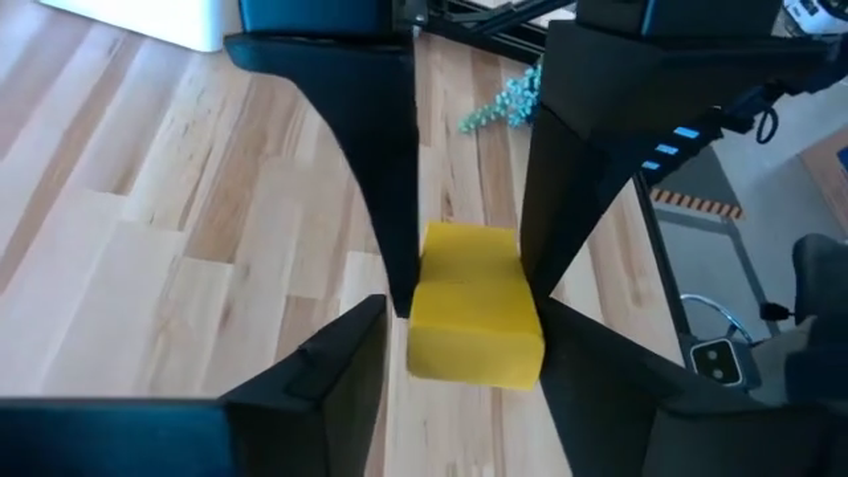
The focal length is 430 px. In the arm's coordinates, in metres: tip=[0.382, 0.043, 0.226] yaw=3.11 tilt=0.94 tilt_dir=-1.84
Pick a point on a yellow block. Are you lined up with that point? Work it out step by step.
Yellow block: at (475, 345)
Going straight down, the gripper lands at: (466, 317)
Gap right in the picture ≈ -0.003 m
Gap up in the picture ≈ -0.011 m
Picture right, in the arm's axes = (cos(yaw), sin(yaw)) = (cos(3.11), sin(3.11)) = (-1.000, 0.032)
Picture up, in the arm's axes = (-sin(yaw), cos(yaw)) = (-0.032, -1.000)
Move = gap right × picture right + gap up × picture up = -0.003 × (-1.000, 0.032) + (-0.011) × (-0.032, -1.000) = (0.003, 0.011) m
New position = tip + move = (0.382, 0.043) + (0.003, 0.011) = (0.385, 0.054) m
Length of the move = √(0.003² + 0.011²) = 0.011 m
Lined up (within 0.02 m)? 0.011 < 0.02, so yes
